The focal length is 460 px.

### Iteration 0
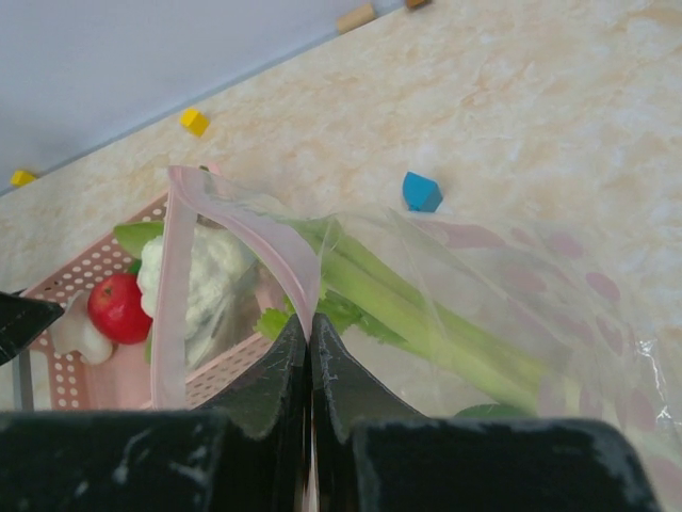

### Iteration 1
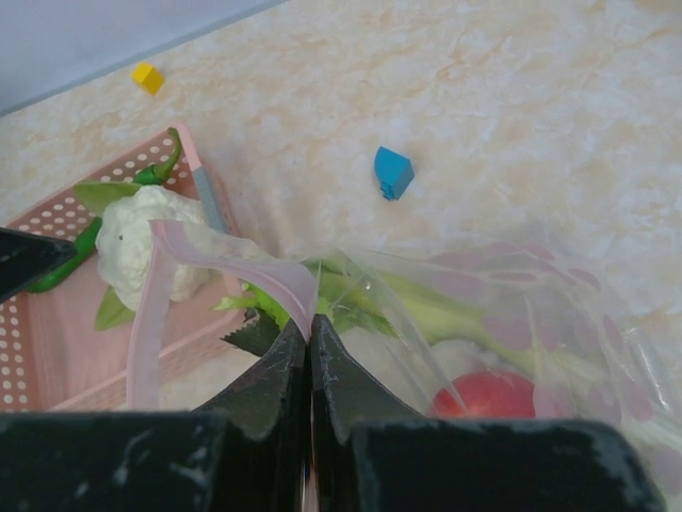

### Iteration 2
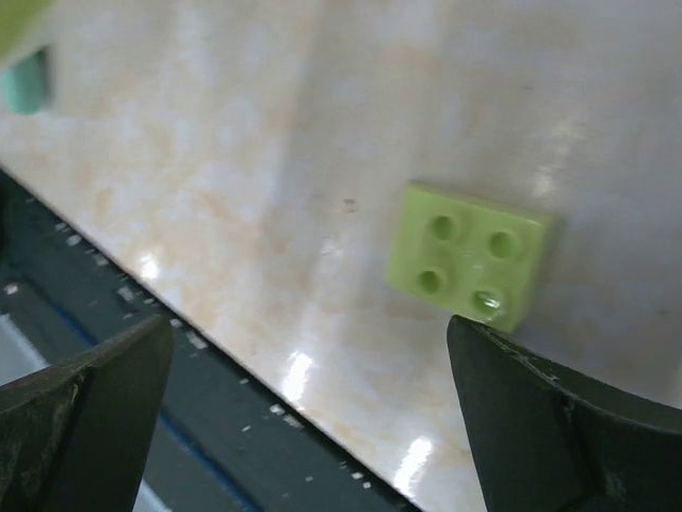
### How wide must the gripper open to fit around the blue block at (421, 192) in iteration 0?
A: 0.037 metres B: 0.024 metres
A: 0.037 metres

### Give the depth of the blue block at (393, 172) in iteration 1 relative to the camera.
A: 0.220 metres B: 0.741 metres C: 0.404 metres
C: 0.404 metres

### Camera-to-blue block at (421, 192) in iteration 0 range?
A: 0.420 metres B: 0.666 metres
A: 0.420 metres

